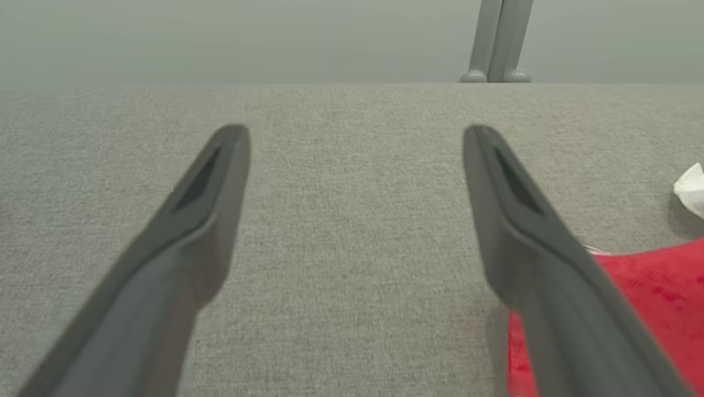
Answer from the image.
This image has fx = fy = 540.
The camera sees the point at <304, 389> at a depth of 21.7 centimeters.
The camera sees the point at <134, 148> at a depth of 33.2 centimeters.
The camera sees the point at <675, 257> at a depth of 21.6 centimeters.
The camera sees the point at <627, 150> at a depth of 36.4 centimeters.
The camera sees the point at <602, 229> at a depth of 29.7 centimeters.
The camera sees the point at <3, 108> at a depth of 37.0 centimeters.
